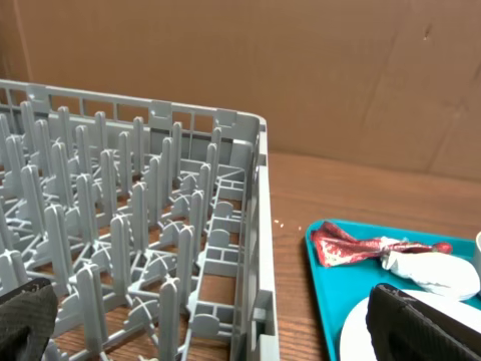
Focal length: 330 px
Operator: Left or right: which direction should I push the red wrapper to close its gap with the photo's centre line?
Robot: Left.
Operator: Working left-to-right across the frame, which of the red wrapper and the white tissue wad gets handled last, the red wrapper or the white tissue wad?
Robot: The white tissue wad.
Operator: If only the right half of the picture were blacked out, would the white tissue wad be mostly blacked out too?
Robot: Yes.
